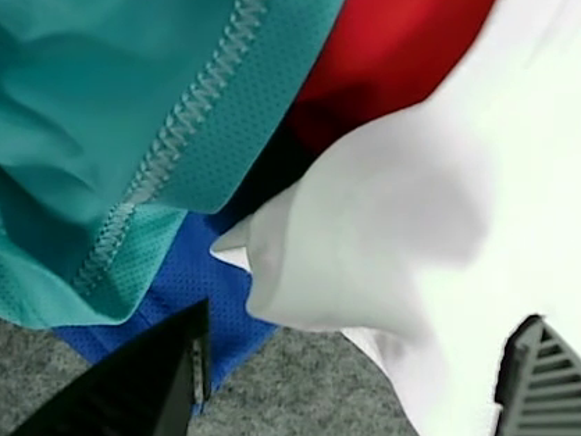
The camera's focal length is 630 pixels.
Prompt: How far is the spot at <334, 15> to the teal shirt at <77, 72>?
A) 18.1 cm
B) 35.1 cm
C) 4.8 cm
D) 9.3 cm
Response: C) 4.8 cm

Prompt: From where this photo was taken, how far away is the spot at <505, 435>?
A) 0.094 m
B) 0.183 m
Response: A) 0.094 m

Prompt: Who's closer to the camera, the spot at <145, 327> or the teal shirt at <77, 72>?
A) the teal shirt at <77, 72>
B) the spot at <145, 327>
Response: A) the teal shirt at <77, 72>

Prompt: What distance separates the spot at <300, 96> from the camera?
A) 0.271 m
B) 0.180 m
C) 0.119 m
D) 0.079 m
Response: C) 0.119 m

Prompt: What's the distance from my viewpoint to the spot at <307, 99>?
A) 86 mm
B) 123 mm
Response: B) 123 mm

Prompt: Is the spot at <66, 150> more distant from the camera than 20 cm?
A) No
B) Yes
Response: A) No

